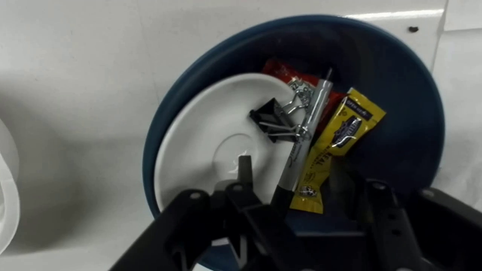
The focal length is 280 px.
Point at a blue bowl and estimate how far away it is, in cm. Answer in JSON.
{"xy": [318, 41], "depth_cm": 15.0}
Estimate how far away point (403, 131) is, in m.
0.18
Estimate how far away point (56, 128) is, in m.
0.20
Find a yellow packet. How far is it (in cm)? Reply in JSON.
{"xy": [357, 116], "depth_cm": 19.3}
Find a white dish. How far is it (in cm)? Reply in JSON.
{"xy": [213, 134], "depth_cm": 18.8}
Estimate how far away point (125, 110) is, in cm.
20.2
